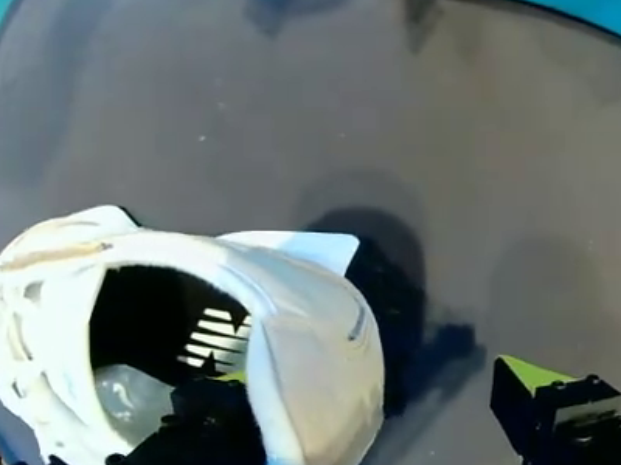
The point at (424, 365) closer than 8 centimetres to the lens? Return JSON.

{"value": false}

Could you check which is nearer to the camera, the point at (401, 318) or the point at (579, 385)? Return JSON.

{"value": "point at (579, 385)"}

Does the point at (461, 371) lie farther from the camera than the point at (345, 433)? Return JSON.

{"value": true}

For this image, is the point at (294, 34) less than 40 centimetres away from the camera? Return JSON.

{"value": true}

What is the distance between the camera and the point at (201, 202)? Use centimetres. Return JSON.

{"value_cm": 18.0}

distance the point at (201, 202) and the point at (579, 385)
Use centimetres. Return JSON.

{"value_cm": 18.9}

